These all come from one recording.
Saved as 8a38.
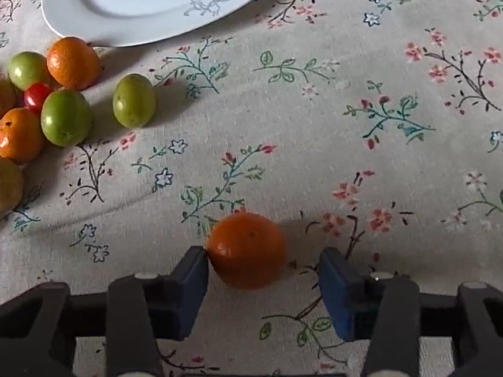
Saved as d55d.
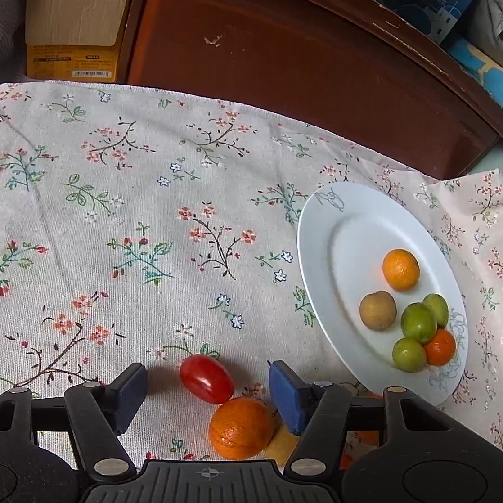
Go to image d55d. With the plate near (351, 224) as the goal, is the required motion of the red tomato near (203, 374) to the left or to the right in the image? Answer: right
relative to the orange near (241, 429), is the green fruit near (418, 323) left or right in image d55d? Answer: right
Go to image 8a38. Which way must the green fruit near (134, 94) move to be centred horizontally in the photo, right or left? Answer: right
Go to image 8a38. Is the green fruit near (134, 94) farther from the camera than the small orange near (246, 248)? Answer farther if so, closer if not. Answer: farther
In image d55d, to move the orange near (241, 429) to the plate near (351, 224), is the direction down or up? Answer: up
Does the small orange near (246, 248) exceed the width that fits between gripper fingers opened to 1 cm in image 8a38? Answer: Yep
